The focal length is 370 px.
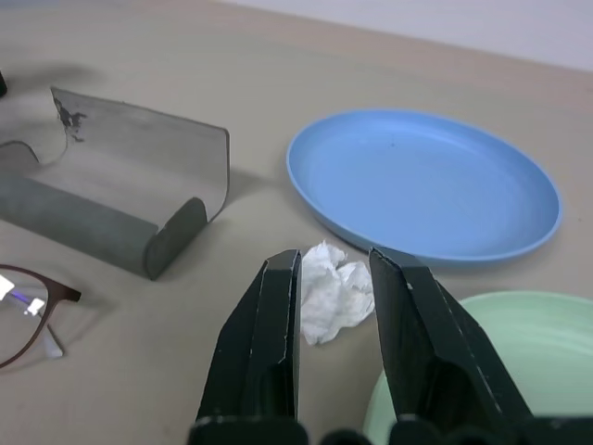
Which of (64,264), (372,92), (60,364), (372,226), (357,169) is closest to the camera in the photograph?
(60,364)

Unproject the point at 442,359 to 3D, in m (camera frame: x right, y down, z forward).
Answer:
(0.025, 0.023, 0.060)

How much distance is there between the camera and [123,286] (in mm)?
200

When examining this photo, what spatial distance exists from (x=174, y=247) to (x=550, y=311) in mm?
198

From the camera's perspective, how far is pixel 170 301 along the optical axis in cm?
19.4

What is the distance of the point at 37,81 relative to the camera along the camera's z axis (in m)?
0.396

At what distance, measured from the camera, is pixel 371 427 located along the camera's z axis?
0.136 m

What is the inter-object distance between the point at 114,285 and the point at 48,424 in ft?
0.233

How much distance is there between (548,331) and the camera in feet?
0.578

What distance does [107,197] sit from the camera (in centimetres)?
25.1

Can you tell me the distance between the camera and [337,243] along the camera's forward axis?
23.3cm

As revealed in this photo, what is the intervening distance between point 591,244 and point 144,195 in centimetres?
30.6

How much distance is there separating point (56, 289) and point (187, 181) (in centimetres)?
11.6

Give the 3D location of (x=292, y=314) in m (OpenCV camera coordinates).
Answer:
(0.000, 0.018, 0.070)

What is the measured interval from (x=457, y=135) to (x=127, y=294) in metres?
0.296

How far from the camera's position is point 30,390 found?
0.156 m

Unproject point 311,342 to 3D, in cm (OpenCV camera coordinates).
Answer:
(1.0, 5.6, 17.0)

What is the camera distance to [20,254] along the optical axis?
21.2 centimetres

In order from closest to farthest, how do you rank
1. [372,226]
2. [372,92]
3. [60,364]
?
1. [60,364]
2. [372,226]
3. [372,92]

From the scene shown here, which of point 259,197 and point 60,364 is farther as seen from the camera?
point 259,197

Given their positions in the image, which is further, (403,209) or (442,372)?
(403,209)

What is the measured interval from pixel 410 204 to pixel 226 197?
13.2 centimetres

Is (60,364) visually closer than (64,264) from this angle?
Yes
